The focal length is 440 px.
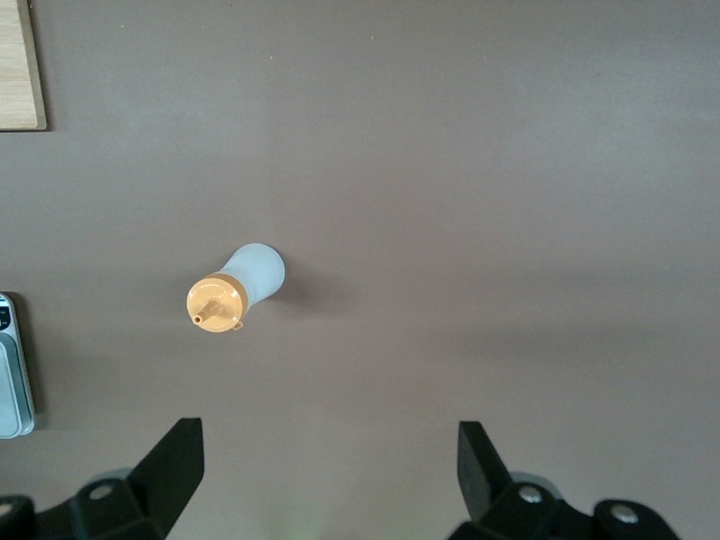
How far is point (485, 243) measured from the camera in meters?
0.543

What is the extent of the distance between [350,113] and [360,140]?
0.109 feet

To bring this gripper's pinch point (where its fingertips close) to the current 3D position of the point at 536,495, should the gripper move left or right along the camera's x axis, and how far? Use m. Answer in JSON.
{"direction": "right", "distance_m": 0.052}

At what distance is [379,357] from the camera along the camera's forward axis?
1.903 ft

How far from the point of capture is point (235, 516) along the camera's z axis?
25.29 inches

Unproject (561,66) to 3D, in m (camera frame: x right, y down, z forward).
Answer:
(0.229, -0.236, 0.497)

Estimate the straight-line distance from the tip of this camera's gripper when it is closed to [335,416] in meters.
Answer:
0.460

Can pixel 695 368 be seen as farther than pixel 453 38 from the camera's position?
Yes

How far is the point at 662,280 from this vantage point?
0.547m

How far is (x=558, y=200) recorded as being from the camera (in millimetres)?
530

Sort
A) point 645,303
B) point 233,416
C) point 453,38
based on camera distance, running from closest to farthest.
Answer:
point 453,38
point 645,303
point 233,416

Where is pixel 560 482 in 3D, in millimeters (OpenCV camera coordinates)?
(282, 299, 614)

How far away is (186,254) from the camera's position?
55.7 cm

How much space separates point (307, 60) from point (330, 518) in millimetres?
624

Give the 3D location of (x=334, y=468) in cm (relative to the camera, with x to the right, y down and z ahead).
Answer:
(-4.0, 28.1, 61.9)

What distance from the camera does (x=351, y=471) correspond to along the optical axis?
619 mm

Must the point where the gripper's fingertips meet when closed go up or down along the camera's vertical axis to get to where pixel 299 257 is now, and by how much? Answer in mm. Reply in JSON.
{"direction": "up", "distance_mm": 79}

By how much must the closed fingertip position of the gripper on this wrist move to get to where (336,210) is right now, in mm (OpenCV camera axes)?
(-21, -135, 376)

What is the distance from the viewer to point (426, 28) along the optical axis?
492mm

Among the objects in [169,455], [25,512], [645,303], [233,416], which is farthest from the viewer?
[233,416]

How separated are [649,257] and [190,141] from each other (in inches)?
23.08

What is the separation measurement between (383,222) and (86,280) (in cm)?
39.7

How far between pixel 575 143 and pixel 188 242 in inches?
19.31

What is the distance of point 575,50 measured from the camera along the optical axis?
0.493m

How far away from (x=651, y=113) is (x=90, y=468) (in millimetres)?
885

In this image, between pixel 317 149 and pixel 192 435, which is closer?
pixel 192 435

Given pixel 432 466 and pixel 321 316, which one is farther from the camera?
pixel 432 466
